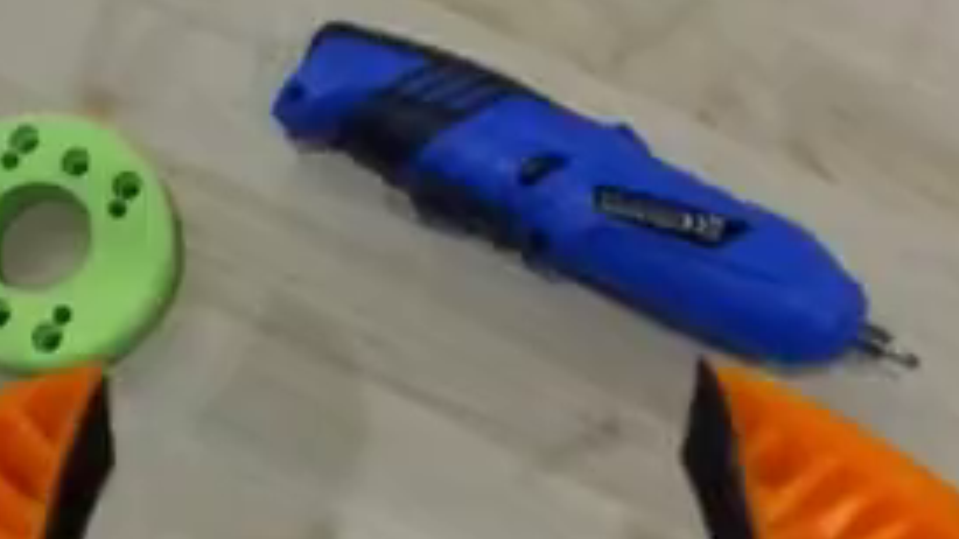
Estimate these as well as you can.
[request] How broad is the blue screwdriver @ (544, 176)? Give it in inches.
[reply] ~1.9 in.
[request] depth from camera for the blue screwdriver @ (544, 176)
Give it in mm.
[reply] ~397 mm.
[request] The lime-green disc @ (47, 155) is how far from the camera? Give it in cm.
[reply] ~41.7 cm.
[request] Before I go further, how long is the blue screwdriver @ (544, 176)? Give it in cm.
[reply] ~21.2 cm.
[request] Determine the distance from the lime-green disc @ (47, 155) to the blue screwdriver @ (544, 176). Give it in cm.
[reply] ~16.0 cm.
